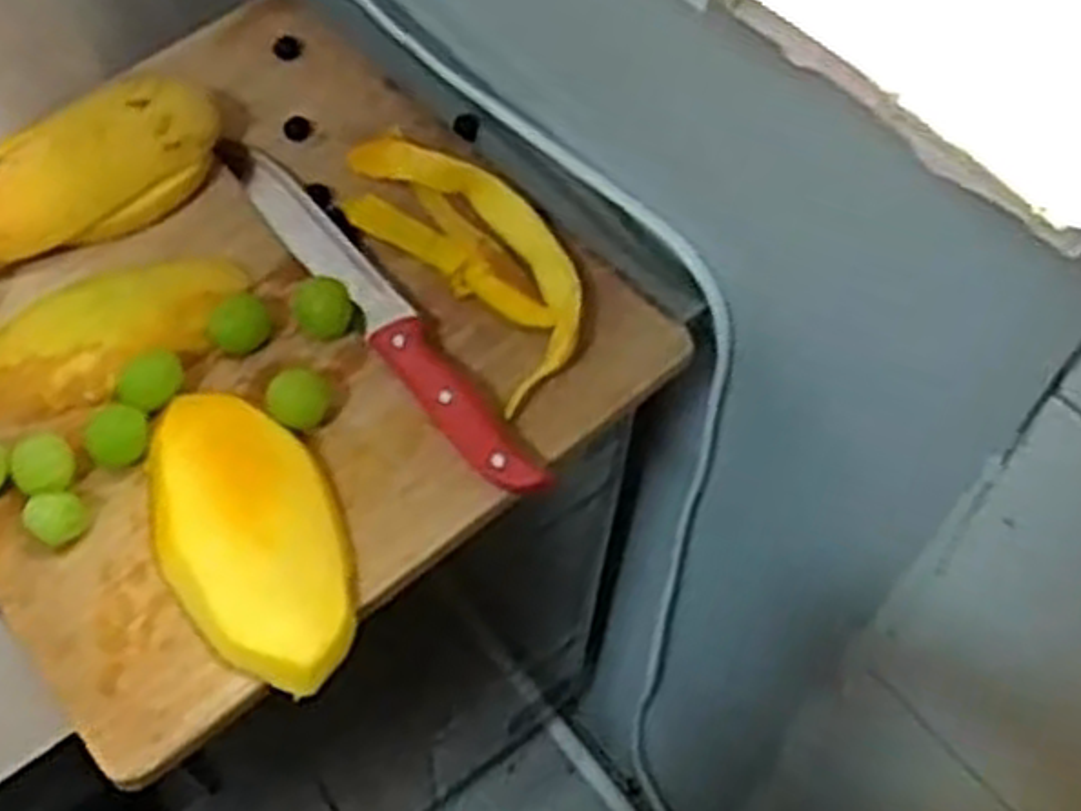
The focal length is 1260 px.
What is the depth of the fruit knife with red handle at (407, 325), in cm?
63.5
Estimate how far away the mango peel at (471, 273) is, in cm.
65.5
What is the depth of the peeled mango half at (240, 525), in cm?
56.5
